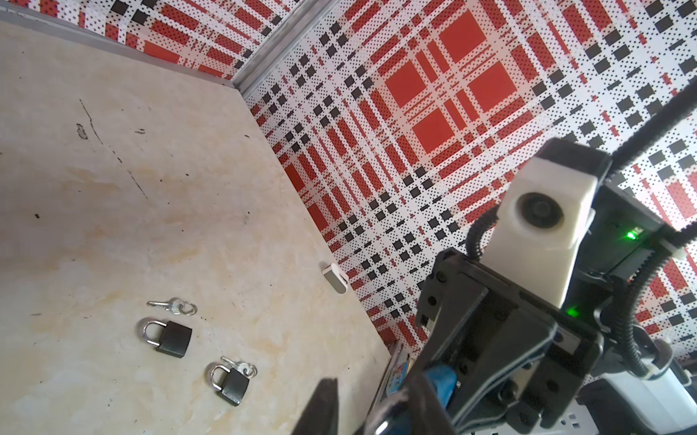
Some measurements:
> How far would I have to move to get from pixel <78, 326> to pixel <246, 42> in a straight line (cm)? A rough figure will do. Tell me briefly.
The direct distance between pixel <78, 326> and pixel <246, 42> works out to 62 centimetres.
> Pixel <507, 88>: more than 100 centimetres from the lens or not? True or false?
false
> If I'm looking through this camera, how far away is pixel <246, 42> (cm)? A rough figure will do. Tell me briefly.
Looking through the camera, pixel <246, 42> is about 71 centimetres away.
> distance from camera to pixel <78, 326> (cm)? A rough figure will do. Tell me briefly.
Pixel <78, 326> sits 31 centimetres from the camera.
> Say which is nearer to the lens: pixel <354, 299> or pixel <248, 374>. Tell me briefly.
From the camera's viewpoint, the closer of pixel <354, 299> and pixel <248, 374> is pixel <248, 374>.
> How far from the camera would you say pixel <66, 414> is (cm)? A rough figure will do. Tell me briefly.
From the lens, pixel <66, 414> is about 27 centimetres away.
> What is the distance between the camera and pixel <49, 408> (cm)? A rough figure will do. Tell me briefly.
Pixel <49, 408> is at a depth of 27 centimetres.
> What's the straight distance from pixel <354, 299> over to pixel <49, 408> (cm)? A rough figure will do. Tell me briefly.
The actual distance between pixel <354, 299> and pixel <49, 408> is close to 50 centimetres.
